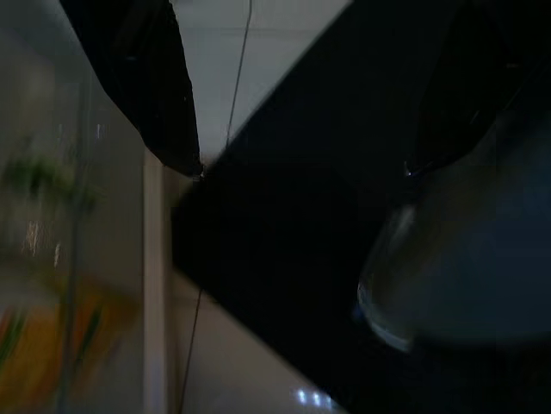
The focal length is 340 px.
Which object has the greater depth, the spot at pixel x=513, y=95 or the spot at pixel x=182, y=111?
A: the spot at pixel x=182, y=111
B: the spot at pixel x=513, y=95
A
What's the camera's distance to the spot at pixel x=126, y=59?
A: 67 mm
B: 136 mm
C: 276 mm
A
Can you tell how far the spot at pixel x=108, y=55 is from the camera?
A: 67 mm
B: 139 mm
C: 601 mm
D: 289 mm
A
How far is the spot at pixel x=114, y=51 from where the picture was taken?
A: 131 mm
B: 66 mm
B
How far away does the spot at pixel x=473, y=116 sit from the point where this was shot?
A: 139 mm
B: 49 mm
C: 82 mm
C
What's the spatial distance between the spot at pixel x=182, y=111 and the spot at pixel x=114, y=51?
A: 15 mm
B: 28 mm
B
